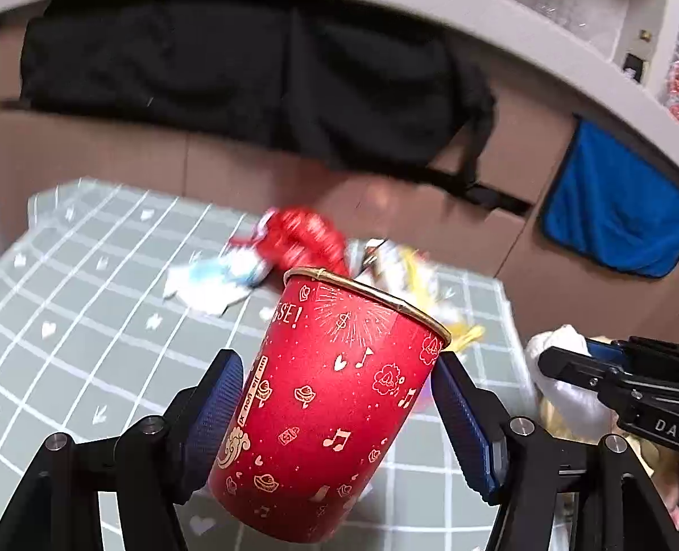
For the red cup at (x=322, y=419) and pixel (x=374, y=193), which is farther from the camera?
pixel (x=374, y=193)

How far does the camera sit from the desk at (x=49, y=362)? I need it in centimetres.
approx. 20.4cm

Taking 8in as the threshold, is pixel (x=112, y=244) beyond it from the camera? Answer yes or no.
yes

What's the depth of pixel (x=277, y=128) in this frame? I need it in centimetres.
approx. 34.6cm

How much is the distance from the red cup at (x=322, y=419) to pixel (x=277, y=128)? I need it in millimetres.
approx. 329mm

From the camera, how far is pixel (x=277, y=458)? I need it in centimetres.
approx. 8.9cm

